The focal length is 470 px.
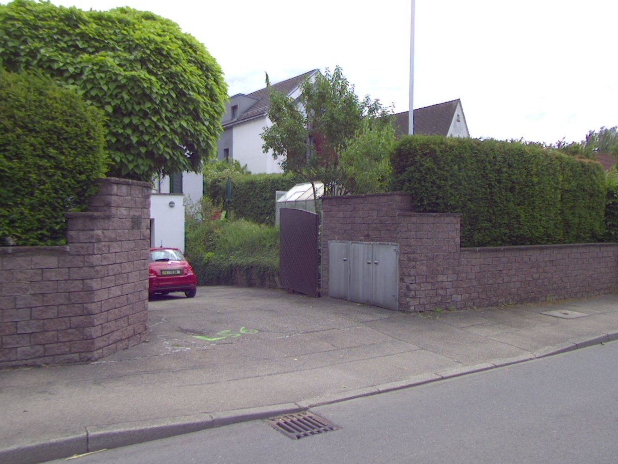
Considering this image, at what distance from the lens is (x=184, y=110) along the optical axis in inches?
287

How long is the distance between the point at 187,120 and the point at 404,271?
179 inches

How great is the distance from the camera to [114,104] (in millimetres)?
6463

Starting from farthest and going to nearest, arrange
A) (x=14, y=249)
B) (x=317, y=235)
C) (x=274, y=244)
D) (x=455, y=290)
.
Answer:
(x=274, y=244) → (x=317, y=235) → (x=455, y=290) → (x=14, y=249)

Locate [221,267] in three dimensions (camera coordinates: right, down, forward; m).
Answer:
(-3.24, 1.26, 16.86)

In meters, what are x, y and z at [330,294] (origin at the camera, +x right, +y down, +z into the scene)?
(0.43, 1.22, 9.54)

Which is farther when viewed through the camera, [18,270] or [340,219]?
[340,219]

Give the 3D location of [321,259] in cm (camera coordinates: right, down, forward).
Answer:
(26, 60, 1061)

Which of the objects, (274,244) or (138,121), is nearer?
(138,121)

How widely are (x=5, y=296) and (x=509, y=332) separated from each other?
675 cm

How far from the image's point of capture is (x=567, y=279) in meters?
11.5

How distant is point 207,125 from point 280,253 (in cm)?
510

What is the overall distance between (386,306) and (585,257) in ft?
20.9

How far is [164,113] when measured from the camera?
22.9ft

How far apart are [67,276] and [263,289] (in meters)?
6.57

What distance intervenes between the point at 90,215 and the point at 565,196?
35.5ft

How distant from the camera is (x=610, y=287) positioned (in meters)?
12.3

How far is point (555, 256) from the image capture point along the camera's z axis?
1120 cm

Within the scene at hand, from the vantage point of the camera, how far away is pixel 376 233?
9.17 meters

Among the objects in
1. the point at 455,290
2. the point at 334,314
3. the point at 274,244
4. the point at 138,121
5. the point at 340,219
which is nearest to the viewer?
the point at 138,121

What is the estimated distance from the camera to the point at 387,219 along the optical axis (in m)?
8.91

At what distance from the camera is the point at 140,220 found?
229 inches

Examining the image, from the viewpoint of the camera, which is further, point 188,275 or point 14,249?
point 188,275
